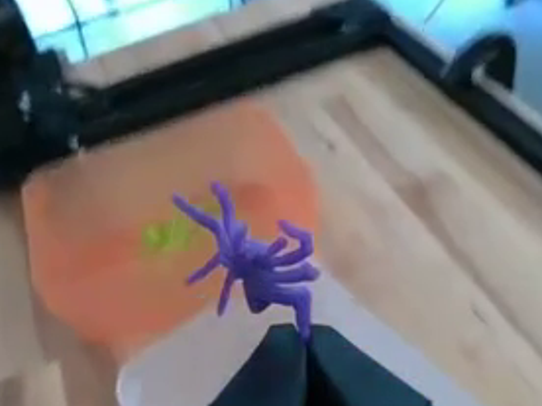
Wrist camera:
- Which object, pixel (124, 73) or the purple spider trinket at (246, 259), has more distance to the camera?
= pixel (124, 73)
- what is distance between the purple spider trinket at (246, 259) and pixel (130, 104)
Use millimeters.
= 509
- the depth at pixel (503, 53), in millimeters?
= 557
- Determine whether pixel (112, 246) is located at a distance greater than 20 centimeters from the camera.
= yes
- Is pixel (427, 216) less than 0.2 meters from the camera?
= no
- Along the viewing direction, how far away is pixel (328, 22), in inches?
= 26
